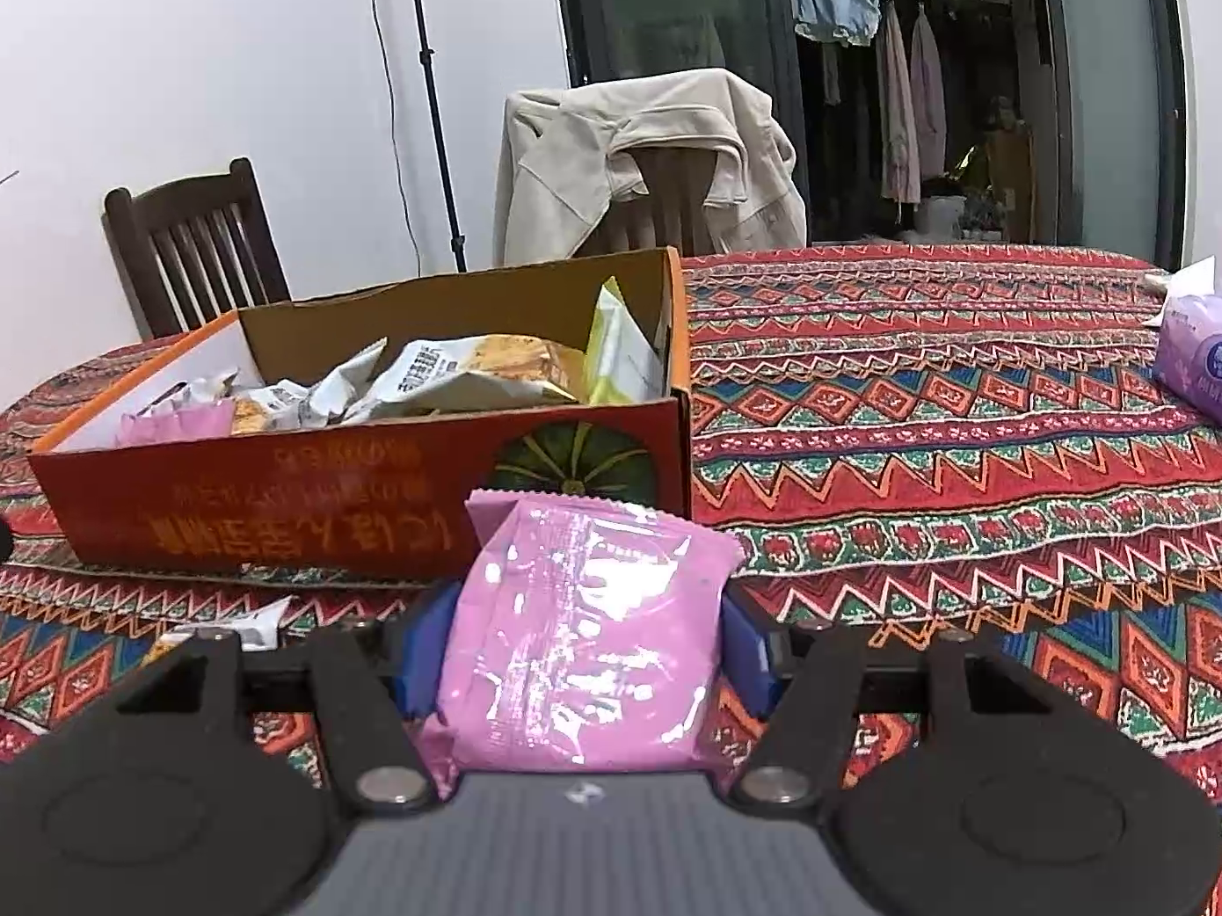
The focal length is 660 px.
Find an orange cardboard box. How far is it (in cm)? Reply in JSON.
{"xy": [375, 499], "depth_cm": 22.4}
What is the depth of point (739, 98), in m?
1.023
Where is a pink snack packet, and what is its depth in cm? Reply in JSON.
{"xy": [586, 631], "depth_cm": 11.7}
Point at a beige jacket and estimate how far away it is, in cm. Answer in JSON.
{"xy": [639, 156], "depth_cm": 110.7}
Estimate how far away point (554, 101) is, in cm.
107.5
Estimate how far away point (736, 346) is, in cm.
41.9
